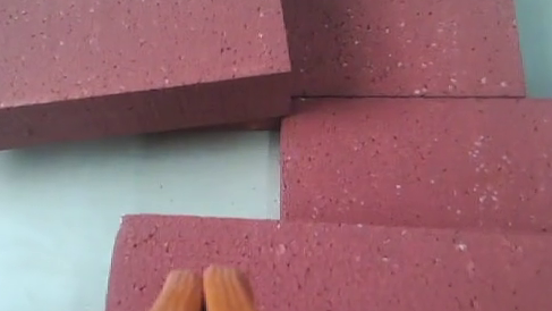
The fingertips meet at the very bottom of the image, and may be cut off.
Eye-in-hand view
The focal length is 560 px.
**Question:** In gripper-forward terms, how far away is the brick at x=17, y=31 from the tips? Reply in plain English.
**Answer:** Projected onto the approach axis, the distance from the fingertips to the brick at x=17, y=31 comes to 18.2 cm.

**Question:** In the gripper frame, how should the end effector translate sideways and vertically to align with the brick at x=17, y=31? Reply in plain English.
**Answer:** Aligning the claw with the brick at x=17, y=31 in the gripper's frame takes 9.1 cm left and 3.5 cm up.

